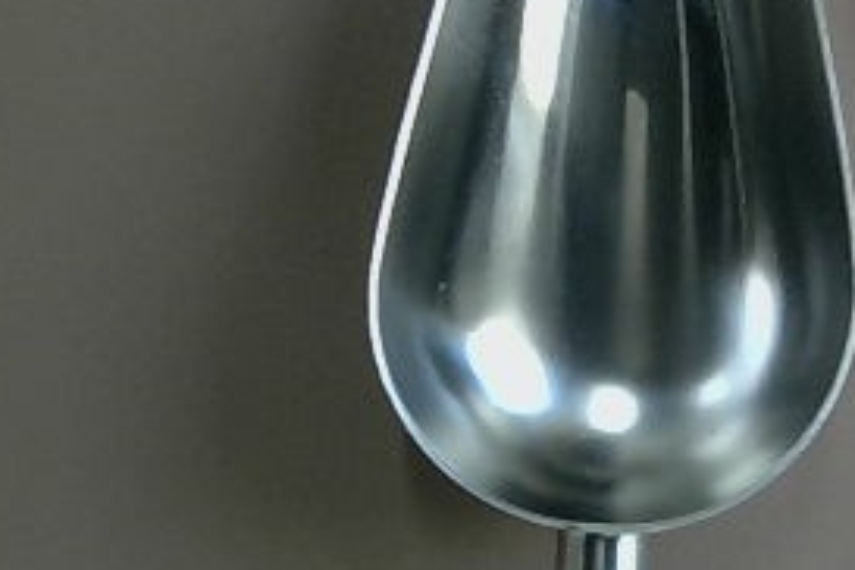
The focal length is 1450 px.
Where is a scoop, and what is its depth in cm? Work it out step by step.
Position in the image: (571, 361)
Edges: (414, 440), (809, 440)
Size in the image = 809 − 414 = 395 px
Actual size ≈ 8.0 cm
Depth = focal length × actual size ÷ size in the image = 1450 × 8.0 ÷ 395 = 29.4 cm
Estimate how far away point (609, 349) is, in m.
0.30
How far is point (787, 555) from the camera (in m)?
0.33
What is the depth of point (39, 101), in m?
0.34
